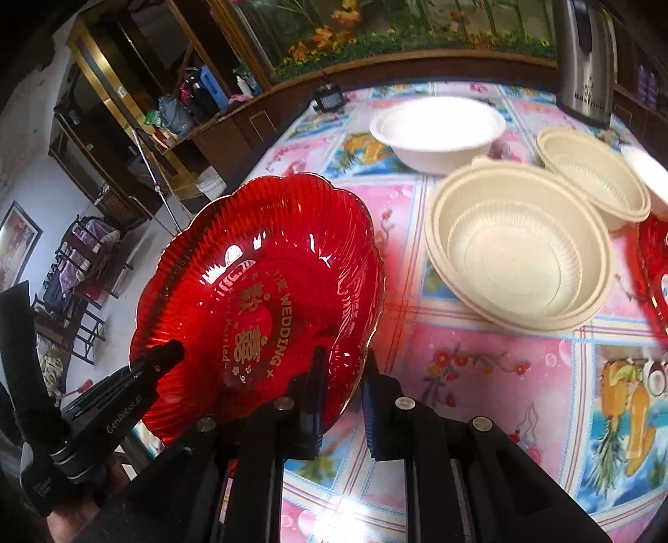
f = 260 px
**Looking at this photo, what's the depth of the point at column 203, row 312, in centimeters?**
Relative to the camera, the point at column 203, row 312 sits at a depth of 19.6 cm.

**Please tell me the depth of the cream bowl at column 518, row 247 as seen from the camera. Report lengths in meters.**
The cream bowl at column 518, row 247 has a depth from the camera of 0.172 m.

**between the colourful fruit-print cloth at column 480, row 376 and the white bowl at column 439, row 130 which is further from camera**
Of the colourful fruit-print cloth at column 480, row 376 and the white bowl at column 439, row 130, the more remote from the camera is the white bowl.

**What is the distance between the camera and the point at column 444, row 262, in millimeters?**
Along the camera's viewing axis, the point at column 444, row 262 is 141 mm out.

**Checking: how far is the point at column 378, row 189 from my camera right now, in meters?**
In camera coordinates, the point at column 378, row 189 has a depth of 0.258 m.

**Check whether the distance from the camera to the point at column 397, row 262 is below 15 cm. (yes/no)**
No

